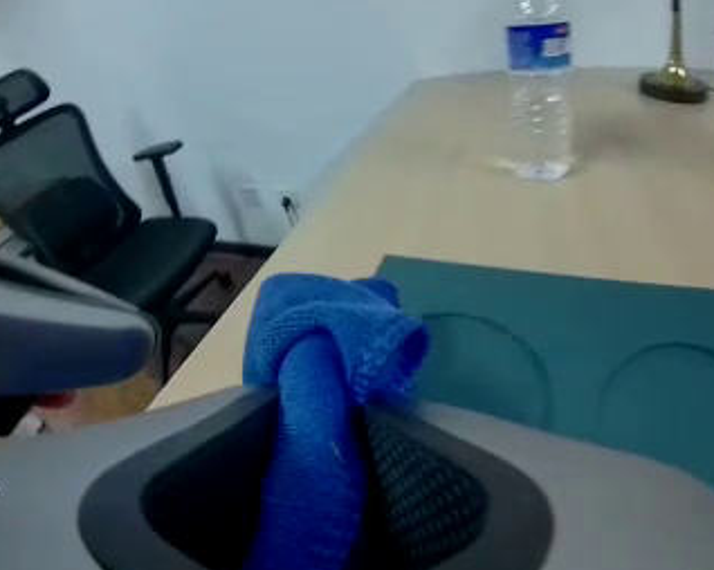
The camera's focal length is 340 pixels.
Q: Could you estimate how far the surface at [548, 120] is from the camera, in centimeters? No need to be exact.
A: I'd say 29 centimeters.
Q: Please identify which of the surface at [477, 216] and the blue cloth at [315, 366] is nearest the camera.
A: The blue cloth at [315, 366] is closer.
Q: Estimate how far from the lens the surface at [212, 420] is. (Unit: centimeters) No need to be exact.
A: Around 8 centimeters.
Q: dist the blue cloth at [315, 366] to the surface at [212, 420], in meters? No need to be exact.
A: Around 0.03 meters, point to point.
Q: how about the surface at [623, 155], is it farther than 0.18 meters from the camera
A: yes
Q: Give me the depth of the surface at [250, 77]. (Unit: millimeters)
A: It's roughly 935 millimeters from the lens.
